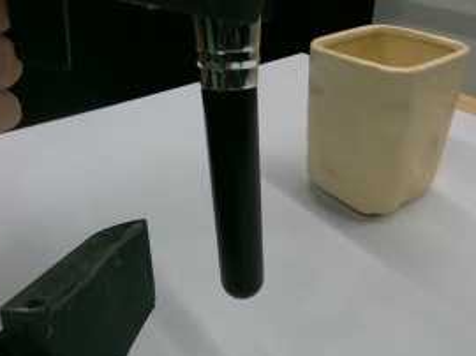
Q: What width must the gripper clear to close on the black brush handle at x=230, y=106? [m]
A: 0.015 m, roughly.
Q: For the black brush handle at x=230, y=106 and the cup at x=386, y=69, which is farther from the camera?
A: The cup is farther.
Q: Length of the cup at x=386, y=69? [m]
A: About 0.136 m, I think.
Q: Give me the width of the cup at x=386, y=69, please. [m]
A: 0.094 m, roughly.
Q: What is the distance between the cup at x=386, y=69 and the black brush handle at x=230, y=106, measured point to point? [m]
A: Close to 0.131 m.
